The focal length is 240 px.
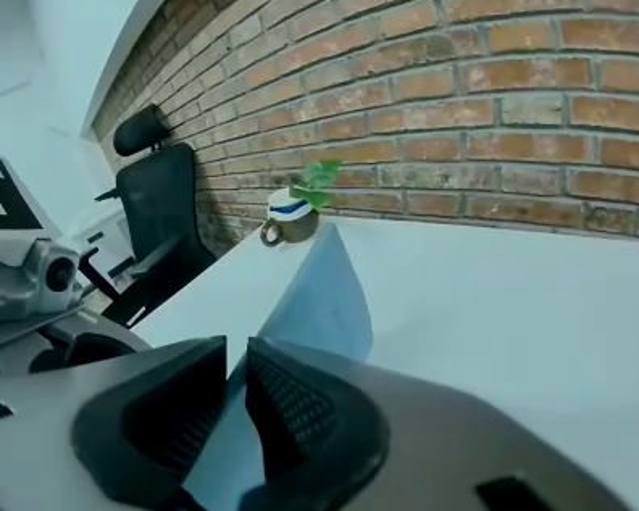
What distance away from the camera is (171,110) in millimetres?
736

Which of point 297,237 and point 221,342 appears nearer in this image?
point 221,342

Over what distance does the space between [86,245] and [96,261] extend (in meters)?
0.90

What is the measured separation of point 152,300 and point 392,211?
36.94 inches

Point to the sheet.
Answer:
(318,290)

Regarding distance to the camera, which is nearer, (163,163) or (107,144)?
(163,163)

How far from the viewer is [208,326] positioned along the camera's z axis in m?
0.33

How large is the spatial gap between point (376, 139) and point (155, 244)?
97.6 cm

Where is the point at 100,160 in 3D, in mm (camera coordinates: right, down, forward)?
(-1949, -849, 1517)

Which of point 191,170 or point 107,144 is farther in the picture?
point 107,144

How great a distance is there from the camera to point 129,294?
2.935ft

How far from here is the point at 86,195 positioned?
149.9 cm

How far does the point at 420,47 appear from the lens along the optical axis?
0.35 metres

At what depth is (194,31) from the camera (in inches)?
18.70

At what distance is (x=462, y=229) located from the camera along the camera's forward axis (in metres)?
0.40

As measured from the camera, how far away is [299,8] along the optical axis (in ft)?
1.20

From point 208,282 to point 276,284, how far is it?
0.13 metres

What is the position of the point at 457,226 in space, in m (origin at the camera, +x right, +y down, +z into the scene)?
(0.233, -0.043, 0.410)
